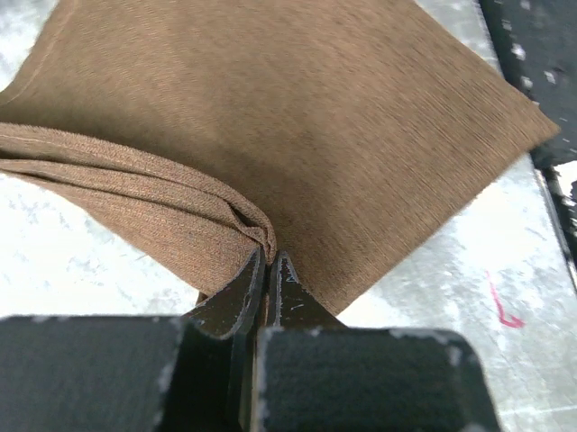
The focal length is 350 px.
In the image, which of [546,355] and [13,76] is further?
[13,76]

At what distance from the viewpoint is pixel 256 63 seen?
18.3 centimetres

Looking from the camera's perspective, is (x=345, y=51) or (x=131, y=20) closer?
(x=345, y=51)

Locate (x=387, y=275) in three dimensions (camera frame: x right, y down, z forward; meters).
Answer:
(0.052, 0.030, 0.183)

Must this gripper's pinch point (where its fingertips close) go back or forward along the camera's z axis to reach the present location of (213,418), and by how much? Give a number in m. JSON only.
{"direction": "back", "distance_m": 0.097}

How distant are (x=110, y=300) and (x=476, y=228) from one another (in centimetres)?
22.4

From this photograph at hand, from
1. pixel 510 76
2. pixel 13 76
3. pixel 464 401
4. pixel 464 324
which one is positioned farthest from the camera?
pixel 13 76

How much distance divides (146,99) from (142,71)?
0.052 ft

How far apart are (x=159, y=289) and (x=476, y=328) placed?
182mm

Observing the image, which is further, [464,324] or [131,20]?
[131,20]

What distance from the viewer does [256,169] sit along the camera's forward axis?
0.191 meters

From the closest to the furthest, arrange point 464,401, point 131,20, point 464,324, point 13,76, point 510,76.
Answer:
point 464,401
point 510,76
point 464,324
point 131,20
point 13,76

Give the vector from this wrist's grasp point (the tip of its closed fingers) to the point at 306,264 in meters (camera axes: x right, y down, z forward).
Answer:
(0.016, 0.006, 0.035)

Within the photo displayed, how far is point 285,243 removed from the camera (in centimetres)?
18.6

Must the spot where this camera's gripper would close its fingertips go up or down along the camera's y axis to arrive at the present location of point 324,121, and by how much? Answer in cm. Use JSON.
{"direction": "up", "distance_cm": 6.7}

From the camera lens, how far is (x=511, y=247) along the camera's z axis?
0.165 meters

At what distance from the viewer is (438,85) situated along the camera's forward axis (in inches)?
6.30

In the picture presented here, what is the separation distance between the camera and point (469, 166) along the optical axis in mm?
162

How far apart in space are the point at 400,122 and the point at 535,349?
0.420 feet

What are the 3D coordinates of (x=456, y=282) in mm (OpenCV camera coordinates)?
(84, 32, 174)

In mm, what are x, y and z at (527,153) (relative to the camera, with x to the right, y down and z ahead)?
(108, -29, 157)

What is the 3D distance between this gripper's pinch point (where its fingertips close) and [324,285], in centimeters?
4.6

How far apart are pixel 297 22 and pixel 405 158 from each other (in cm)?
8.6

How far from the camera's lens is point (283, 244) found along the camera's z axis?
18.6 cm

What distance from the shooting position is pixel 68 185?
198mm

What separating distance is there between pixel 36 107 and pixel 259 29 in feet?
0.495

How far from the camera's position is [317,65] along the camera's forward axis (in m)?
0.176
